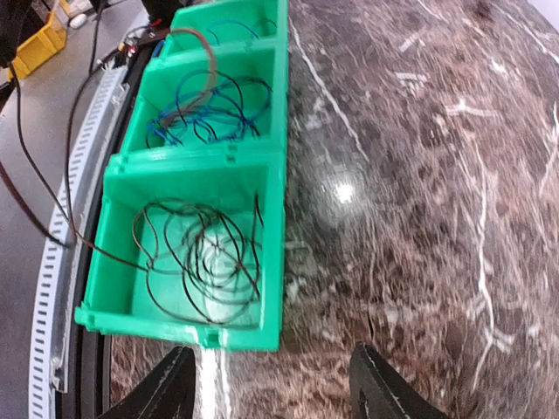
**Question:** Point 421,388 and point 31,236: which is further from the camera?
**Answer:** I think point 31,236.

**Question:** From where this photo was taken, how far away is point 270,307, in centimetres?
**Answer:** Maybe 15.5 cm.

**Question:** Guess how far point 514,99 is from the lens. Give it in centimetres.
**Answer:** Estimated at 27.7 cm.

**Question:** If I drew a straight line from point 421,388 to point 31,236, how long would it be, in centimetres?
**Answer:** Around 45.6 cm.

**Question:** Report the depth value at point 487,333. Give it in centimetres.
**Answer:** Depth: 18.7 cm.

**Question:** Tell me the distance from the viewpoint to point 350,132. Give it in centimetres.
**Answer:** It's roughly 29.0 cm from the lens.

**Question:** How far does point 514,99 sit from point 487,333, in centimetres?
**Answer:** It comes to 29.1 cm.

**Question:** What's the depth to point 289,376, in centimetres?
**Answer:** The depth is 20.5 cm.

